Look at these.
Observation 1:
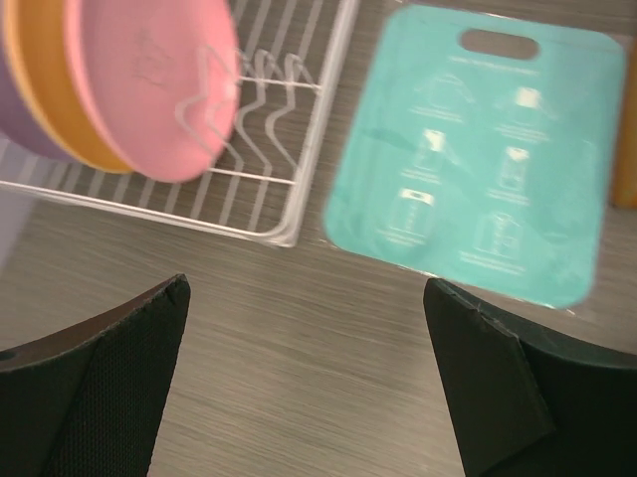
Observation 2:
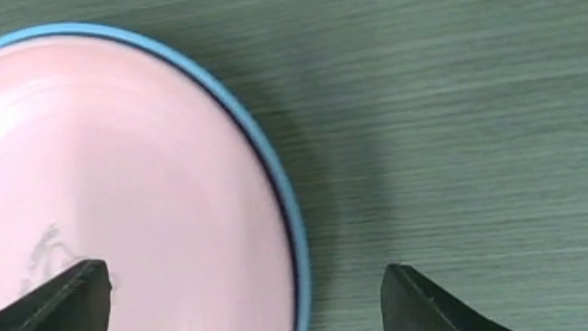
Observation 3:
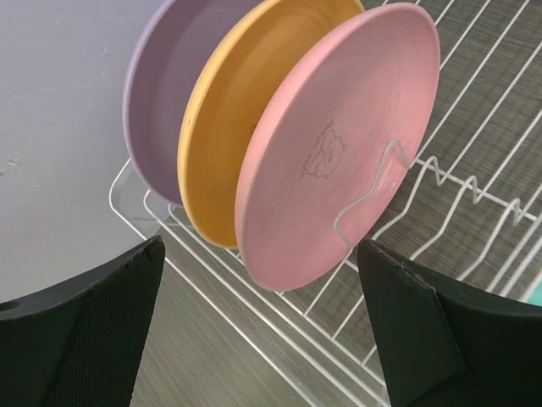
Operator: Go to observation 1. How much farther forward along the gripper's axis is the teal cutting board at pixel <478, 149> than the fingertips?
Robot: About 23.5 cm
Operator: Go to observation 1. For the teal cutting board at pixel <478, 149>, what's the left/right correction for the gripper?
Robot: 16.3 cm to the right
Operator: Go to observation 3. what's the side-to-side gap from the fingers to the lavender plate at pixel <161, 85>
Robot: 6.7 cm to the left
